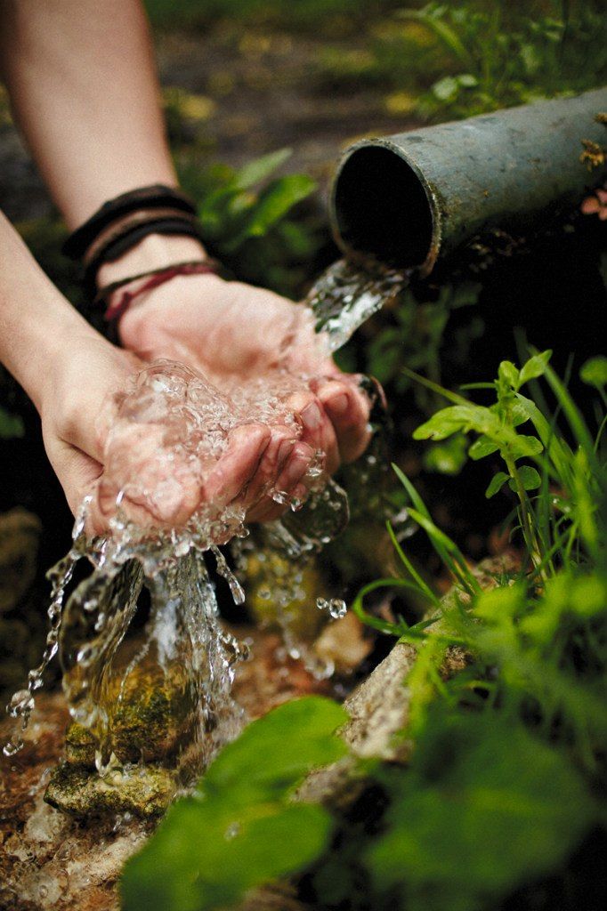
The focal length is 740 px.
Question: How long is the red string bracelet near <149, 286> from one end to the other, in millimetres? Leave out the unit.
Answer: 59

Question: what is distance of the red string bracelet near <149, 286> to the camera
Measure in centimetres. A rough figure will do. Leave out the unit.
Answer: 37

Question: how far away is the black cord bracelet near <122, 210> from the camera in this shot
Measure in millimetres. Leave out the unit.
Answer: 376

